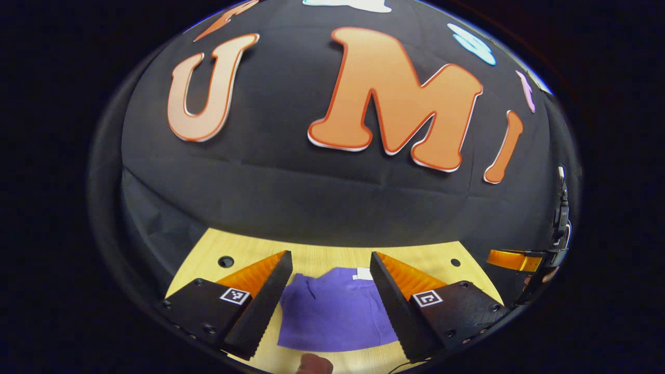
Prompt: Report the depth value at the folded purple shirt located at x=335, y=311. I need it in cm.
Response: 31.0 centimetres

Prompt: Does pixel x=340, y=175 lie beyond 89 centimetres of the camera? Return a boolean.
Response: false

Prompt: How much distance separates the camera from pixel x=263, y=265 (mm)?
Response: 113 millimetres

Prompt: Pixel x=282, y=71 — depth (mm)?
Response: 220 millimetres

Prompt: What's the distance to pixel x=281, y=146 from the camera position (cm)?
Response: 31.1 centimetres

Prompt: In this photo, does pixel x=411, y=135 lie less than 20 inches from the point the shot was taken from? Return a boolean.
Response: true

